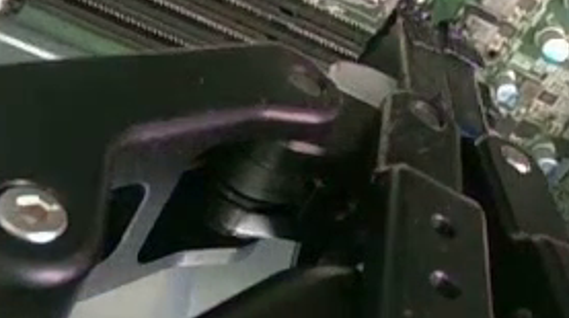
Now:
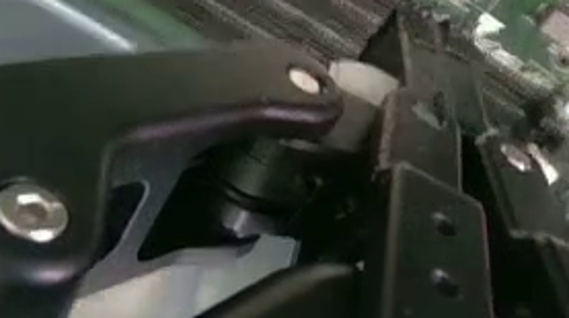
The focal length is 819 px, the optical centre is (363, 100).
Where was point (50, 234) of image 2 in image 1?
on the gripper
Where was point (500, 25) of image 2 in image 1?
hidden
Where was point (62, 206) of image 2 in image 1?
on the gripper
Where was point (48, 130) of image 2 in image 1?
on the gripper
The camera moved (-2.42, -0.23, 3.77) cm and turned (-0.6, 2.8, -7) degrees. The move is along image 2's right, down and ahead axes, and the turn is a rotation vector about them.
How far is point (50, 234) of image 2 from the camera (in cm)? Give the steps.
In image 1: it moves with the camera, so can't triangulate
Depth ≈ 6.9 cm
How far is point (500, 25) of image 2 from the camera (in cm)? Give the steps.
In image 1: hidden, so can't triangulate
Depth ≈ 20.6 cm
